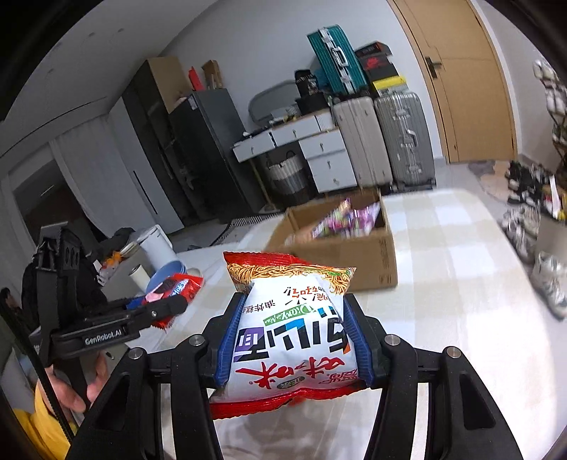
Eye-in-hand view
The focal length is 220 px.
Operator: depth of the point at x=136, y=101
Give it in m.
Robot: 2.02 m
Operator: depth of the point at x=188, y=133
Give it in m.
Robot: 2.03 m
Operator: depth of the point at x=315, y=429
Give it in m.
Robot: 0.20 m
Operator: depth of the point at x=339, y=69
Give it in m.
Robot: 1.25 m
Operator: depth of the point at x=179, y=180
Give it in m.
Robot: 2.60 m
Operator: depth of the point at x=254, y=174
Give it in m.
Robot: 2.28 m
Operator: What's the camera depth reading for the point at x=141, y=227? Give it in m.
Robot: 3.14 m
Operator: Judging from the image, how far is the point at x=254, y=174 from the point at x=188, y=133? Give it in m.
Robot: 0.93 m
